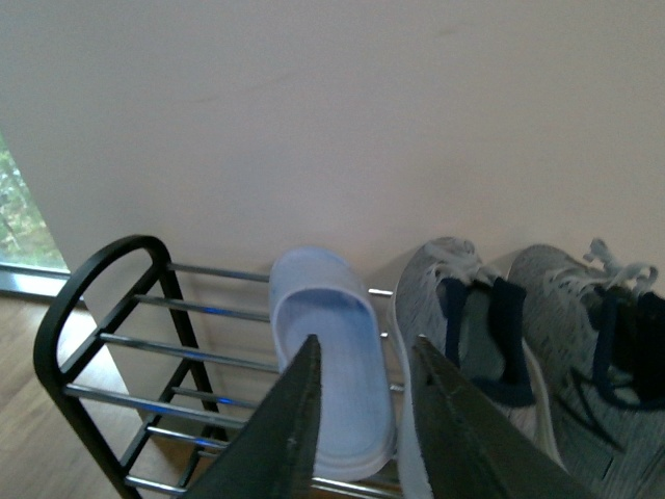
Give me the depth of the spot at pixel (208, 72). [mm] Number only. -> 395
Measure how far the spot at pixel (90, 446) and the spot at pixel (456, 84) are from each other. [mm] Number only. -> 499
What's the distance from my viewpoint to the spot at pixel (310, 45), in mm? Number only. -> 363
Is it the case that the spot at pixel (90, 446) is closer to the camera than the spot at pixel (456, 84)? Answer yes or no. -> No.
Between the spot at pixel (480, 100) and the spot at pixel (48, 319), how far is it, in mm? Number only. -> 416
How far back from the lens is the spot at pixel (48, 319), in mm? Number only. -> 344
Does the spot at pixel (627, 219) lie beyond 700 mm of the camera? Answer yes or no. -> No.
